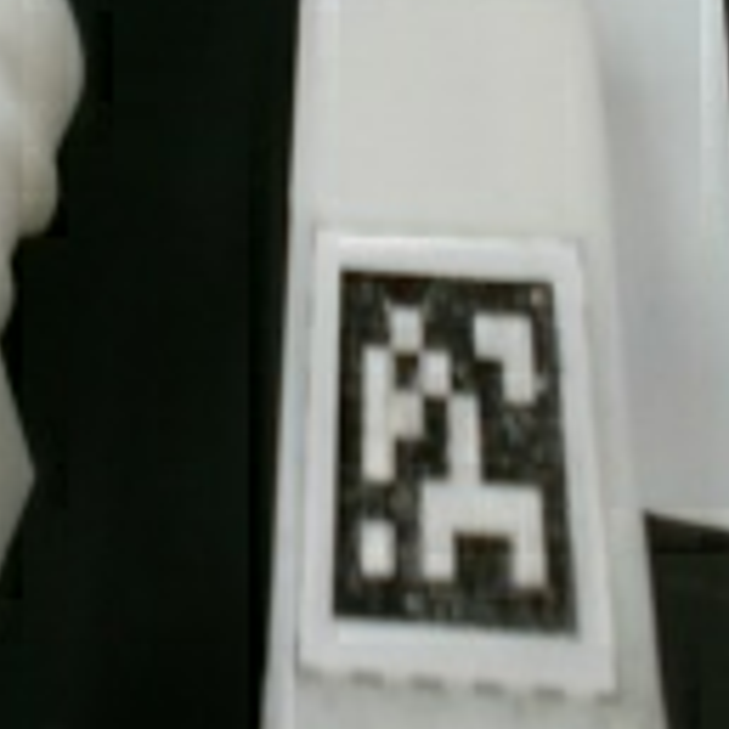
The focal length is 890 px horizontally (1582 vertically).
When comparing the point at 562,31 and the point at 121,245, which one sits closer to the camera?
the point at 562,31

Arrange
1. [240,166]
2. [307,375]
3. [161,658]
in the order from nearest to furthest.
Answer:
[307,375] < [161,658] < [240,166]

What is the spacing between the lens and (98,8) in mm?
133

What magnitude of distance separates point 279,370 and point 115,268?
24 mm

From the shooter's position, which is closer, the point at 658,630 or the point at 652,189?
the point at 658,630

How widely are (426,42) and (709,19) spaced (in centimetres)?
6.5

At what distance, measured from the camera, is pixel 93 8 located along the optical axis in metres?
0.133

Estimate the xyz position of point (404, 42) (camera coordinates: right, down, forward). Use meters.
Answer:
(0.004, -0.019, 0.093)

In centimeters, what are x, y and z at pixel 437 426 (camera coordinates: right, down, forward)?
(0.6, 0.3, 7.7)

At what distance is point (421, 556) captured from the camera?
73 mm

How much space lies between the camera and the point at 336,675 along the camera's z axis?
6.9cm

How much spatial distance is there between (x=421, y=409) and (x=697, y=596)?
1.81 inches

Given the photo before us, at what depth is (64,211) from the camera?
0.120m

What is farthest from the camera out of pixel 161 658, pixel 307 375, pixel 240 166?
pixel 240 166

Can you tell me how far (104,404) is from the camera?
110 mm

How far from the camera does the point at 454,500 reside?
0.246 ft

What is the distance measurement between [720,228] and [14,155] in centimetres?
9.1

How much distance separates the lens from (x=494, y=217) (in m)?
0.085

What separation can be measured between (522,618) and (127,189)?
72 millimetres

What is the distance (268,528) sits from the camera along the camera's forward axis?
0.106 metres

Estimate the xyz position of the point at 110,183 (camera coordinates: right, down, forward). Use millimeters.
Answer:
(-35, -14, 122)

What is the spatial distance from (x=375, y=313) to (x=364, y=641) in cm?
1.8
